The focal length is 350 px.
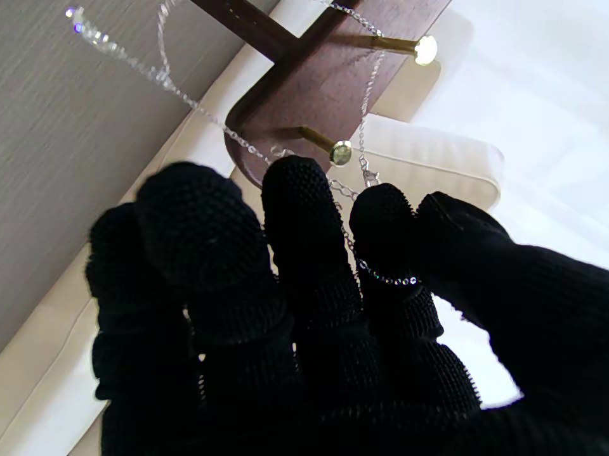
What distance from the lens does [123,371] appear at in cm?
8.2

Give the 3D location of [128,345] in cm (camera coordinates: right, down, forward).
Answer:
(-4.0, 2.7, 8.2)

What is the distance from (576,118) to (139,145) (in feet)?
1.267

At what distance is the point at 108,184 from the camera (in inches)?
13.18

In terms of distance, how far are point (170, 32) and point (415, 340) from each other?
0.305 m

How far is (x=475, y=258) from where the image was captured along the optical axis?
2.78 inches

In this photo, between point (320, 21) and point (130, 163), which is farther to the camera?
point (130, 163)

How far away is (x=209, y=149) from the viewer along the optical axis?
1.105 ft

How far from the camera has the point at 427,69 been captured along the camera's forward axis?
0.304 m

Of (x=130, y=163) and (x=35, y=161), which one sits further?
(x=130, y=163)

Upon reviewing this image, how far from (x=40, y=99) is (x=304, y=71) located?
218 mm

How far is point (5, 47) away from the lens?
0.210 meters

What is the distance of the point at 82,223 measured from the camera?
13.32 inches

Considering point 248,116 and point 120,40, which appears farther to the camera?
point 120,40

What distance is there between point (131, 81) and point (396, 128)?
22.4 cm

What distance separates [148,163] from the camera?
1.173 ft

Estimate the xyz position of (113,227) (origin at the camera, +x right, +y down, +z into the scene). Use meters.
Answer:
(-0.040, 0.000, 0.075)
